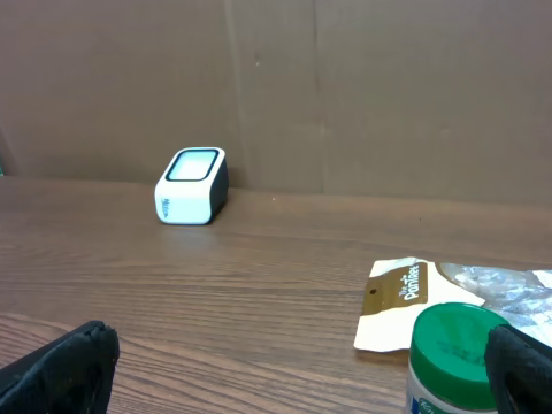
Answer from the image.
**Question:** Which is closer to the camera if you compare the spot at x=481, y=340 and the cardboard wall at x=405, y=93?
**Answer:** The spot at x=481, y=340

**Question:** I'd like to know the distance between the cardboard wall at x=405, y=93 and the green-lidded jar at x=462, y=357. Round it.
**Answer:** Around 43cm

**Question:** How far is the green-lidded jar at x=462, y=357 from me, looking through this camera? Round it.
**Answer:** Around 20cm

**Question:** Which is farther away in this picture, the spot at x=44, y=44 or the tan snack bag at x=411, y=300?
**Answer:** The spot at x=44, y=44

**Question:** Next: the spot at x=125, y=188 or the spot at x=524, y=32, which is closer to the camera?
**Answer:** The spot at x=524, y=32

